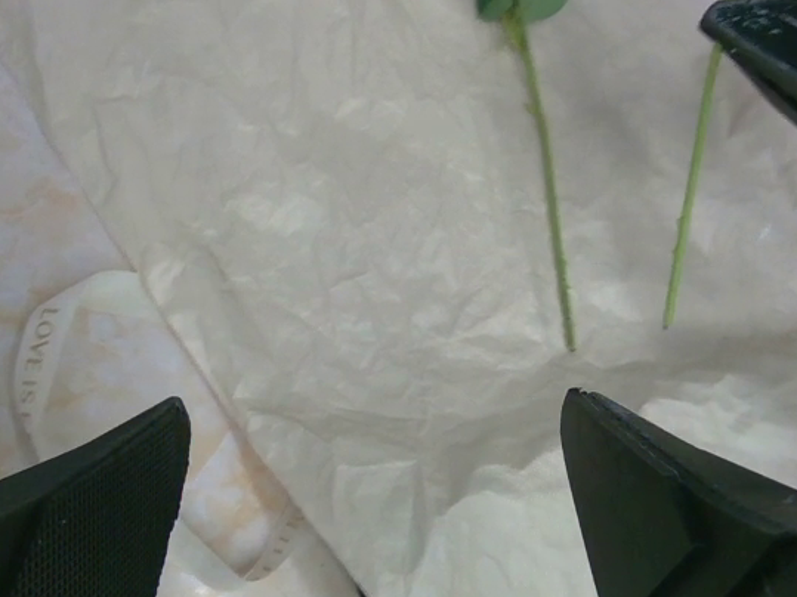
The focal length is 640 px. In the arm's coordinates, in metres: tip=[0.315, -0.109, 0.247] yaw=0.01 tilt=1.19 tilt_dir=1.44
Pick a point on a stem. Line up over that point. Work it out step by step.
Stem: pixel (675, 285)
Going straight down, the gripper lands at: (249, 476)
Gap right in the picture: about 0.302 m
Gap up in the picture: about 0.145 m
Picture right, in the arm's axes = (cos(yaw), sin(yaw)) = (cos(0.01), sin(0.01)) = (1.000, 0.010)
Picture up, in the arm's axes = (-sin(yaw), cos(yaw)) = (-0.010, 1.000)
Move = gap right * picture right + gap up * picture up = 0.302 * (1.000, 0.010) + 0.145 * (-0.010, 1.000) = (0.301, 0.148) m
Target = tip + move = (0.315, -0.109) + (0.301, 0.148) = (0.616, 0.039) m
Length of the move = sqrt(0.301^2 + 0.148^2) = 0.335 m
Lined up before the move (within 0.02 m)? 0.335 >= 0.02, so no
